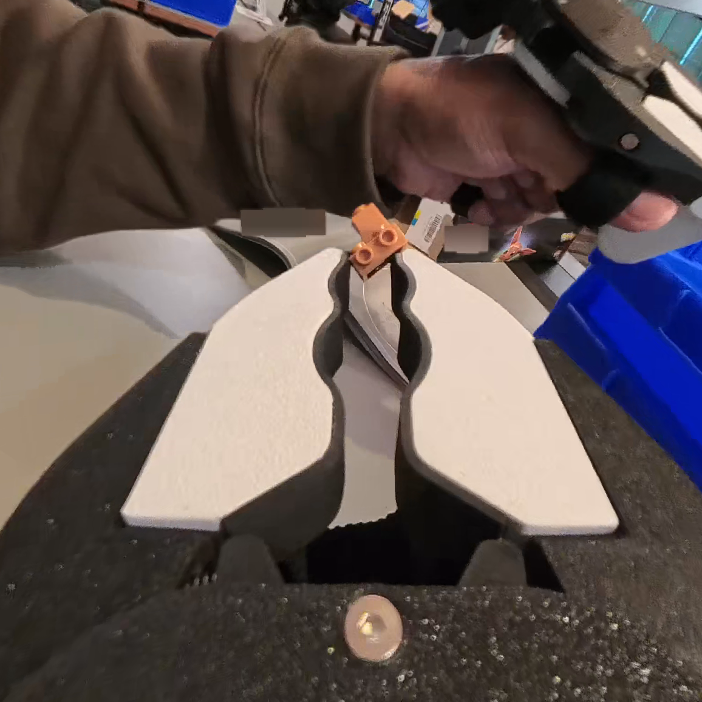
The distance between the lens and the spot at (340, 263) is 4.6 in.
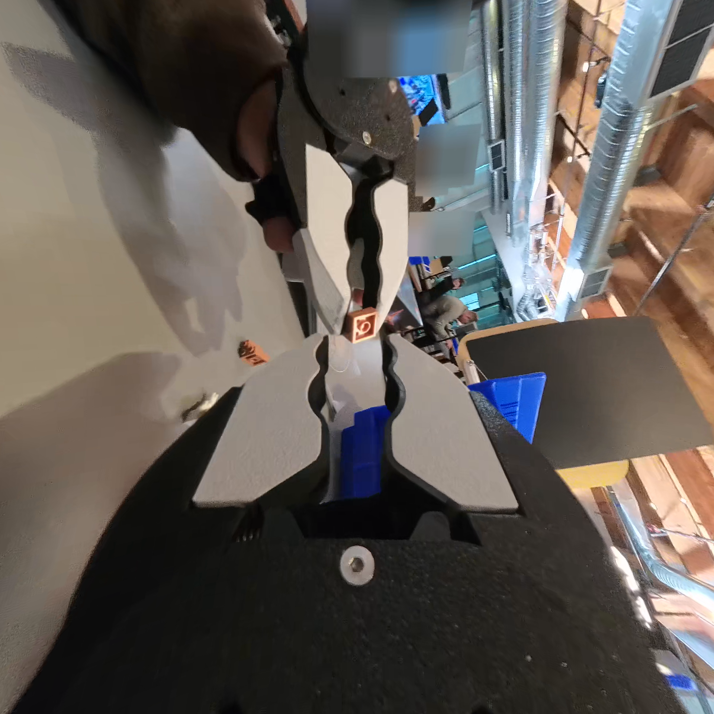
The distance between the lens and the spot at (512, 55) is 165.4 in.
